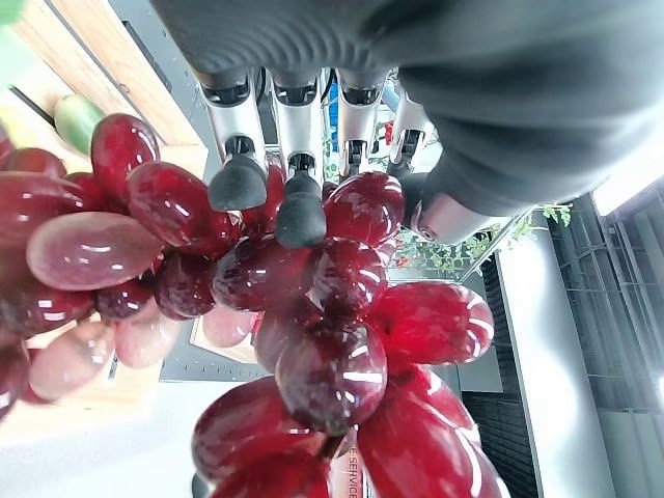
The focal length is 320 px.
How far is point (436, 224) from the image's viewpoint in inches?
4.04

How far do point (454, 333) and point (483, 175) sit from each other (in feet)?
0.138

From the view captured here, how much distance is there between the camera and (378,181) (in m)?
0.113

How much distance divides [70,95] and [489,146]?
46.7 centimetres

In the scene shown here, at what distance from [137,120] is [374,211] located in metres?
0.101

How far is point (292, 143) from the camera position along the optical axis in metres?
0.132

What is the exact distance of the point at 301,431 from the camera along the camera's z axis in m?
0.084

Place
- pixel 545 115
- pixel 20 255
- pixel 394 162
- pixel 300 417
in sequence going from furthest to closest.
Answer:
pixel 394 162, pixel 20 255, pixel 300 417, pixel 545 115

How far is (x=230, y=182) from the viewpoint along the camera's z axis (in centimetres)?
9.5

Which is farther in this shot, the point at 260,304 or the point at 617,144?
the point at 260,304

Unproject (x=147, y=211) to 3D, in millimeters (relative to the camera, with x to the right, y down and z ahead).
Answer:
(-57, -17, 98)

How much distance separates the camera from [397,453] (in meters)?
0.078

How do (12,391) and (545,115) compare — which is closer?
(545,115)

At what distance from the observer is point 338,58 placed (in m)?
0.067

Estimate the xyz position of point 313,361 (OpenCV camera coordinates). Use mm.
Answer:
(-6, 22, 75)

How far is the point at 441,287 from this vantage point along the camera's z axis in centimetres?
9.6

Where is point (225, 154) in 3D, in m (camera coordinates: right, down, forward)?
(-0.041, -0.041, 0.118)

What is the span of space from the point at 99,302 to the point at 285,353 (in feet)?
0.276

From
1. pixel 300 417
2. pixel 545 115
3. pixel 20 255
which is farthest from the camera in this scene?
pixel 20 255

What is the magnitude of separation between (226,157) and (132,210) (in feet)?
0.120

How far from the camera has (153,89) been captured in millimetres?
429

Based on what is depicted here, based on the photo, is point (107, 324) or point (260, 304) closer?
point (260, 304)

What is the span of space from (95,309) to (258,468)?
9.0 cm
